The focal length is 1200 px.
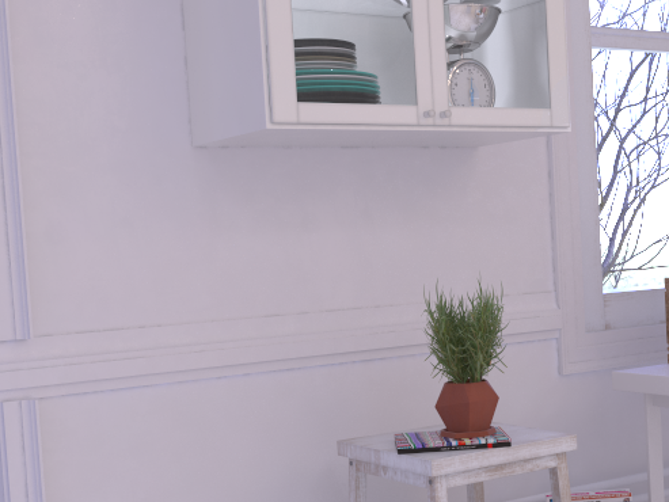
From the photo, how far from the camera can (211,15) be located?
272 centimetres

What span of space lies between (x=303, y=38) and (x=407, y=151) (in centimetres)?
67

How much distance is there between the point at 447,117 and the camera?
2699mm

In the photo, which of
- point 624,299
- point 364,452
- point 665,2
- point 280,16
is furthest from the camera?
point 665,2

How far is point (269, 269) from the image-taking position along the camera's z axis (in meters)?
2.94

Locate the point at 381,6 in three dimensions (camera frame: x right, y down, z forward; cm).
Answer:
(11, -53, 265)

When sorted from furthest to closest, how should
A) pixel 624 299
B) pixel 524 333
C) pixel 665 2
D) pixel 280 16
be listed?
pixel 665 2 → pixel 624 299 → pixel 524 333 → pixel 280 16

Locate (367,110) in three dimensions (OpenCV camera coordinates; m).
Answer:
(0.07, -0.30, 2.62)

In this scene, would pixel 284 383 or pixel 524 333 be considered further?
pixel 524 333

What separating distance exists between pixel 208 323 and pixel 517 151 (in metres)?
1.03

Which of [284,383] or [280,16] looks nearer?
[280,16]

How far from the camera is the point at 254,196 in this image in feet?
9.60

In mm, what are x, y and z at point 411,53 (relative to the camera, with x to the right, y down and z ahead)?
(173, -436, 2684)

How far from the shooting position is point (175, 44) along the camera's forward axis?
2841 millimetres

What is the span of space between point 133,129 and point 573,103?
131 centimetres

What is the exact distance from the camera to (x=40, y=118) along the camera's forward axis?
106 inches

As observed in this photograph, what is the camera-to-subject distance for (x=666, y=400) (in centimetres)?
307

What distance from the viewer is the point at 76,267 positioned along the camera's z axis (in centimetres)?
271

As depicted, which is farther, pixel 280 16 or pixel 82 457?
pixel 82 457

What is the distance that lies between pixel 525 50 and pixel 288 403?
1.02 meters

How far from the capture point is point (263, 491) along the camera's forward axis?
2.92 m

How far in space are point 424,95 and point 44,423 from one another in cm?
110

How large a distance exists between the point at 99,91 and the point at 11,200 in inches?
12.6
